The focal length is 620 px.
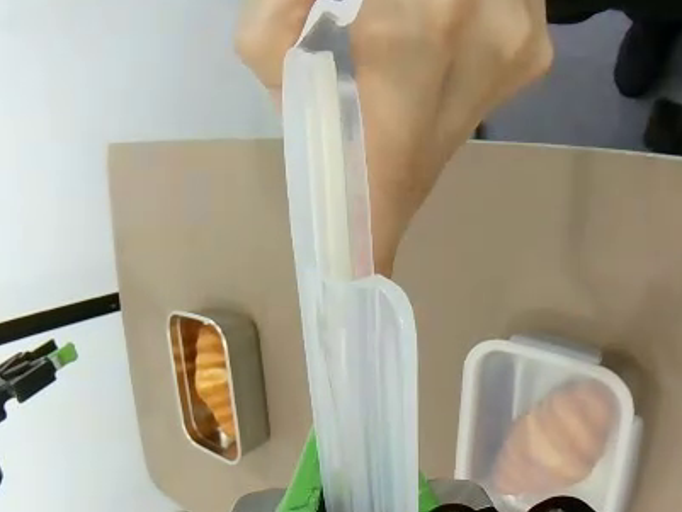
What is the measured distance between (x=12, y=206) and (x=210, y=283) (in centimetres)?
94.9

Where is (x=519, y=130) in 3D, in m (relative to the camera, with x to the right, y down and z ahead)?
(0.416, -0.303, 1.399)

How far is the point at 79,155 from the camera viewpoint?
1555mm

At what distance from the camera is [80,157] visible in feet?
5.112

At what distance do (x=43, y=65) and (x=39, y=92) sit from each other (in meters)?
0.076

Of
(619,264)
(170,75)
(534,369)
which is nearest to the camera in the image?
(619,264)

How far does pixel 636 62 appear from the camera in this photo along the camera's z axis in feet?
3.742

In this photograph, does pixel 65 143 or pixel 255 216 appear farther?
pixel 65 143

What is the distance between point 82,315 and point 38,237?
0.815 ft

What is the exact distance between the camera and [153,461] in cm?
105.3

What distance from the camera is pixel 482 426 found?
0.507 meters

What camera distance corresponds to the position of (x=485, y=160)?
49.7 centimetres

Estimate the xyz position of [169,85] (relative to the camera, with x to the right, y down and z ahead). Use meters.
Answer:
(-0.495, -0.494, 1.696)

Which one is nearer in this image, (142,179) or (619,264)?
(619,264)

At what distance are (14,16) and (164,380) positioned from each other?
1.128m

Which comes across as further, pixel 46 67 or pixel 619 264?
pixel 46 67

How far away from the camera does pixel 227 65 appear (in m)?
1.809

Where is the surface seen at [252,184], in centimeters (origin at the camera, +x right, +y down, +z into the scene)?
(-10.7, -8.7, 74.1)

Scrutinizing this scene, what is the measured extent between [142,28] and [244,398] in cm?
130.6

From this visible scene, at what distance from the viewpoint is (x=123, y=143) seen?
1.008 m

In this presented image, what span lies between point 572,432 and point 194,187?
59.6 cm

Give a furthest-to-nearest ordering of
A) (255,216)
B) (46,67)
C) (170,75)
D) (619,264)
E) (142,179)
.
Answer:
(170,75) → (46,67) → (142,179) → (255,216) → (619,264)

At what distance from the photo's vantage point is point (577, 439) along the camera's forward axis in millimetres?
447
